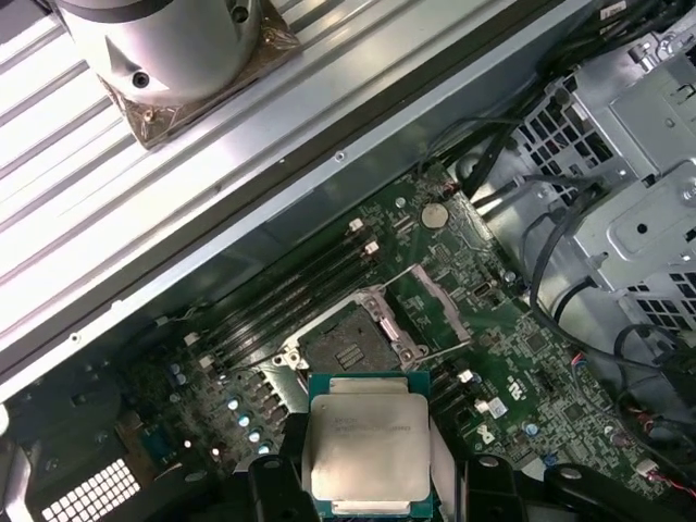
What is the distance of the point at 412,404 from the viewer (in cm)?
15.6

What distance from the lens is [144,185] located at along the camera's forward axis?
36.7cm

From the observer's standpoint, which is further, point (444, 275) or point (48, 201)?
point (48, 201)

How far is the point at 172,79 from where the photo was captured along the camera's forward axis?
328 millimetres

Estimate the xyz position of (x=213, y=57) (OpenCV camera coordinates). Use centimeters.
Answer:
(-10.0, -15.8, 32.5)

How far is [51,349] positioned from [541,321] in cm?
31.0

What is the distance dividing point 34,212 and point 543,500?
424mm

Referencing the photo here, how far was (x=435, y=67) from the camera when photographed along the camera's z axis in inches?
7.36

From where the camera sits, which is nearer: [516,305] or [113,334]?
[113,334]

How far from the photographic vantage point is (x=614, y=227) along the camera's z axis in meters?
0.25

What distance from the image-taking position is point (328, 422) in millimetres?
155

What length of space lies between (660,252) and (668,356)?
0.249 ft

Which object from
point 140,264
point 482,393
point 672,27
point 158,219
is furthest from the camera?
point 158,219

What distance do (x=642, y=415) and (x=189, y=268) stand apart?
13.04 inches

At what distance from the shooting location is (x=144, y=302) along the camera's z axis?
0.18 metres

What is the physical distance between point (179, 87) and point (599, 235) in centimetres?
31.6

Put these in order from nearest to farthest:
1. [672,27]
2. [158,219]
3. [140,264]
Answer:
[140,264]
[672,27]
[158,219]

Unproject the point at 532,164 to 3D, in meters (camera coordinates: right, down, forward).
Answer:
(0.150, -0.081, 0.344)

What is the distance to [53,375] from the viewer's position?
22.9cm

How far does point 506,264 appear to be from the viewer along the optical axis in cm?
32.9

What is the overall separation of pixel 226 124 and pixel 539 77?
0.813 ft

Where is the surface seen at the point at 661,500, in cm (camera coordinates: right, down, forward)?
(23.3, 17.3, 31.4)
